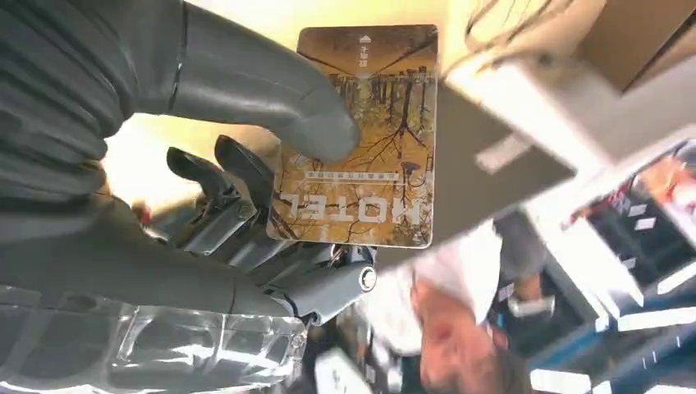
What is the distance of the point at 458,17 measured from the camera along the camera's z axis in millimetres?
507

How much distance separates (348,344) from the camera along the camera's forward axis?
202.6 centimetres

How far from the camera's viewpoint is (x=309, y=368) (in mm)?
1907

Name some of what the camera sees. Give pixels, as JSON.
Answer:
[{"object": "hotel card", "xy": [367, 135]}]
